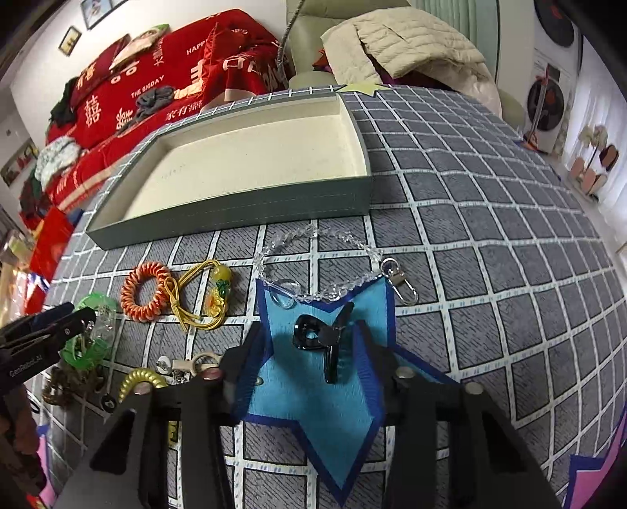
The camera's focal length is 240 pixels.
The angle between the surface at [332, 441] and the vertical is 89°.
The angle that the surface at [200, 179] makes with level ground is 1°.
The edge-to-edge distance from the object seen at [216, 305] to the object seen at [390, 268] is 9.5 cm.
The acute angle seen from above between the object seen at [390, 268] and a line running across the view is 69°.
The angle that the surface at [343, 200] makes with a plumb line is 0°.
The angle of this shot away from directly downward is 36°.
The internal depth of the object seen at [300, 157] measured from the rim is 3.2 cm.
